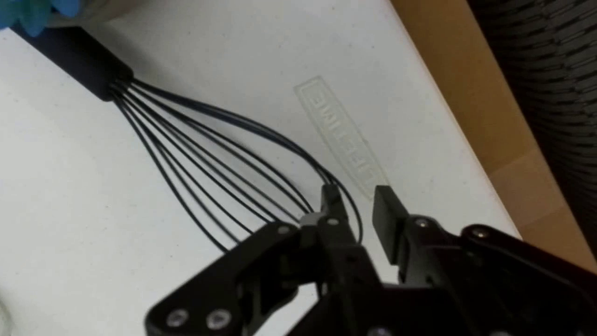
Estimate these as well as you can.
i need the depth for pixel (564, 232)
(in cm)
21.9 cm.
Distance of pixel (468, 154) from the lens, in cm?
19.1 cm.
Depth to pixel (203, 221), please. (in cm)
22.6 cm.
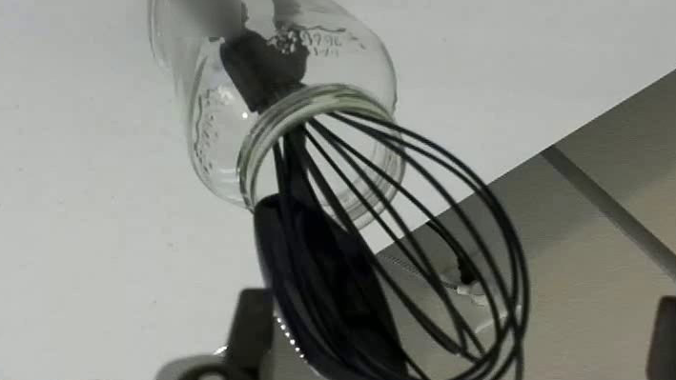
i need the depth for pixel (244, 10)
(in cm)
28.4 cm.
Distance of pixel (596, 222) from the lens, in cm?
98.6 cm.
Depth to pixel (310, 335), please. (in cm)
21.5 cm.
